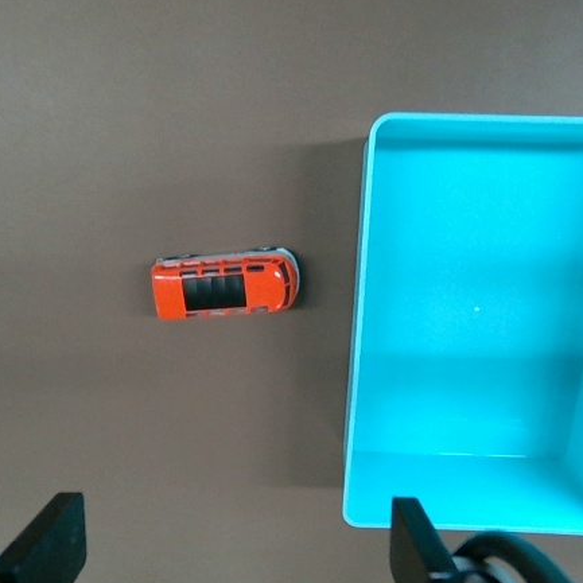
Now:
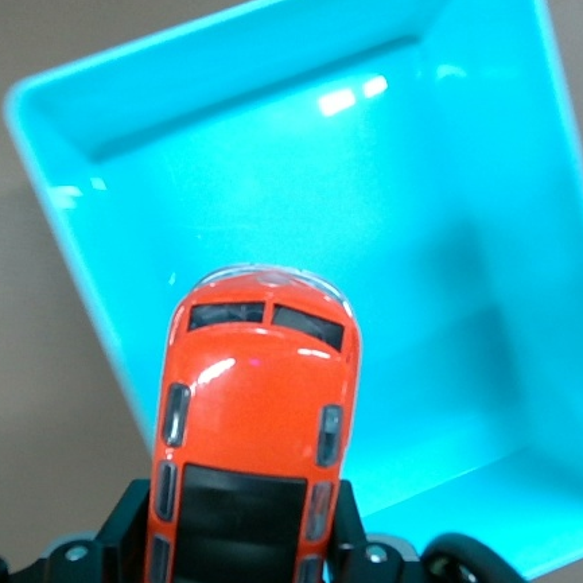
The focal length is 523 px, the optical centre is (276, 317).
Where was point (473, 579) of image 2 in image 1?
on the gripper
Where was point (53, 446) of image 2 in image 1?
[248, 320]
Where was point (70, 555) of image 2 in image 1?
on the gripper
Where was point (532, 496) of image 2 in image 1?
[548, 487]
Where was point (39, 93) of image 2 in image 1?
[394, 122]
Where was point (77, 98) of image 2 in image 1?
[405, 126]
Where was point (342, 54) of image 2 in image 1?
[568, 142]
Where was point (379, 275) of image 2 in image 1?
[514, 300]
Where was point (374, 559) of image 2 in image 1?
on the gripper
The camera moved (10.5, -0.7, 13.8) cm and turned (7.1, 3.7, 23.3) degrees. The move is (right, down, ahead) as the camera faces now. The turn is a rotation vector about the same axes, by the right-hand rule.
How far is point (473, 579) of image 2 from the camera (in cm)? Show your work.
In image 1: it moves with the camera, so can't triangulate
Depth ~ 10.3 cm
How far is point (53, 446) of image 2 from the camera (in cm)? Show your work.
In image 1: (248, 320)
Lens distortion: small
With the camera's turn undone = (248, 320) rotated by (-7.1, -3.7, -23.3) degrees = (231, 402)
Disparity in x = 231 - 53 = 178 px
Pixels from centre = 231 - 276 = -45 px
Depth = (focal length * move right - pixels from centre * move ahead) / disparity = (523 * 10.5 - (-45) * 13.8) / 178 = (5491.5 - (-621)) / 178 = 6112.5 / 178 = 34.3 cm
